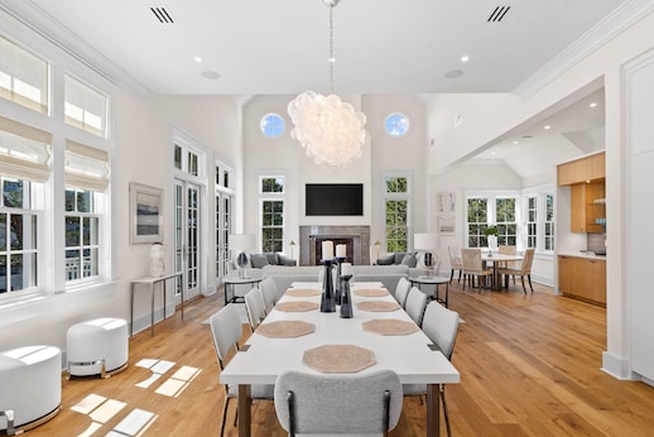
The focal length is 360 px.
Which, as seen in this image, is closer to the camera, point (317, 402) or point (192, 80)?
point (317, 402)

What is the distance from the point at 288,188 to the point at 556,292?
6.50 meters

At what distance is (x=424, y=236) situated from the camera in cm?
585

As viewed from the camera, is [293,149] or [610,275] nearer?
[610,275]

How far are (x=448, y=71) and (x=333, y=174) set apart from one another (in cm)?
543

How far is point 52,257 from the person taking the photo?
3.21 meters

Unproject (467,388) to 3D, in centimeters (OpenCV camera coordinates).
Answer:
(111, 133, 279)

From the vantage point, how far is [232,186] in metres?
8.94

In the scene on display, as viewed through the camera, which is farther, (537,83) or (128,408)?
(537,83)

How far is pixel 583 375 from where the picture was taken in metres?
3.00

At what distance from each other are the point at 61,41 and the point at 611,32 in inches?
185

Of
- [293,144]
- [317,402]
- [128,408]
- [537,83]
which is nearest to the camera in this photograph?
[317,402]

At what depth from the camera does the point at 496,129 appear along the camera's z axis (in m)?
5.48

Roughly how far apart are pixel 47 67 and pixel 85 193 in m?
1.18

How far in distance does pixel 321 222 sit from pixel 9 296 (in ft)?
22.6

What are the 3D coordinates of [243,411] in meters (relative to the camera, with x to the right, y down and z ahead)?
(-0.38, 0.89, 1.66)

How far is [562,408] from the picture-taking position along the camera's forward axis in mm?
2454

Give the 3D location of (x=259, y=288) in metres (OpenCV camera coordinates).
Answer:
(-0.62, 0.65, 3.35)

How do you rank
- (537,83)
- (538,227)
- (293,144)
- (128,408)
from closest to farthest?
(128,408) → (537,83) → (538,227) → (293,144)

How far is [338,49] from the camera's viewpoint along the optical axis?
3.53 m

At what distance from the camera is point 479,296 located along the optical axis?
6.59 meters

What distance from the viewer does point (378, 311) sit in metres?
2.49

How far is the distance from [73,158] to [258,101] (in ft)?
22.6
